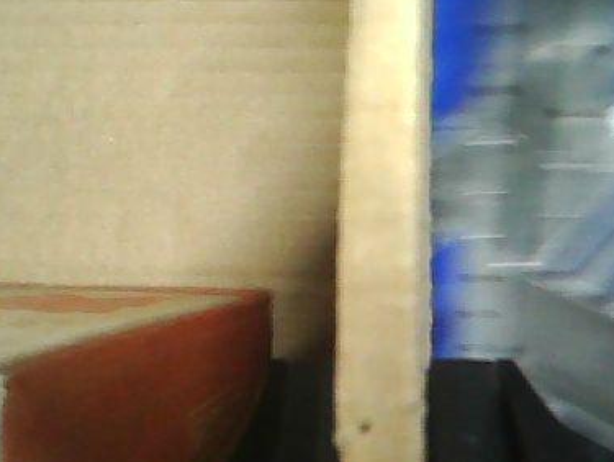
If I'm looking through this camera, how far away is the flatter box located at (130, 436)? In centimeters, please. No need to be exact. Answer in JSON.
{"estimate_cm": 12}

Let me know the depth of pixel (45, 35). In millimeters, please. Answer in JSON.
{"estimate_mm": 279}

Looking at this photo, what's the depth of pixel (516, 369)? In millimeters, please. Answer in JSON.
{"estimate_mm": 103}

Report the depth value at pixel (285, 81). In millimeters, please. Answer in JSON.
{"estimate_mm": 268}

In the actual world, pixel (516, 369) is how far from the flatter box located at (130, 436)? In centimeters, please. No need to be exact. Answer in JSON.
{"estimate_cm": 5}

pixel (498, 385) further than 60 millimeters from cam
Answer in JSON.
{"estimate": true}

